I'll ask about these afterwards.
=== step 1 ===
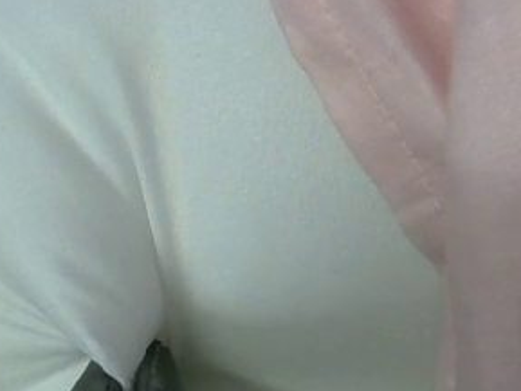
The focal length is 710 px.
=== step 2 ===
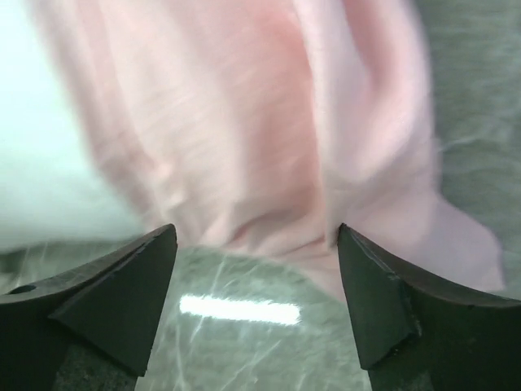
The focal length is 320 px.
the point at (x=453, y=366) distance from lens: 6.1 centimeters
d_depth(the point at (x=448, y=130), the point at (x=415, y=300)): 23.5 centimeters
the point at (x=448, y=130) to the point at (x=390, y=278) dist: 27.7 centimeters
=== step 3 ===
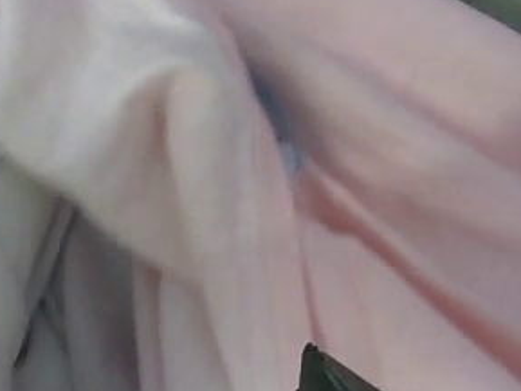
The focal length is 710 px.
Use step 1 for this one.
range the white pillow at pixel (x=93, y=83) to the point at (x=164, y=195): 2.8 centimeters
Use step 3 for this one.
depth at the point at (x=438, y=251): 20.6 centimeters
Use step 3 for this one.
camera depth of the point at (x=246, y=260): 18.5 centimeters
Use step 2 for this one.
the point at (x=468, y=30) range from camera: 31.1 centimeters
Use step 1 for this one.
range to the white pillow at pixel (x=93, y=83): 14.4 centimeters
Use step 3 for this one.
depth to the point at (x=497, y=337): 19.8 centimeters
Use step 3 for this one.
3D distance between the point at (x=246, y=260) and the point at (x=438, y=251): 5.7 centimeters
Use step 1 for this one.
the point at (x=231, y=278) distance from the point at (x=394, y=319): 3.0 centimeters
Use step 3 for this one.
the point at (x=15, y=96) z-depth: 18.2 centimeters
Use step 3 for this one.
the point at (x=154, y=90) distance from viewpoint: 17.7 centimeters
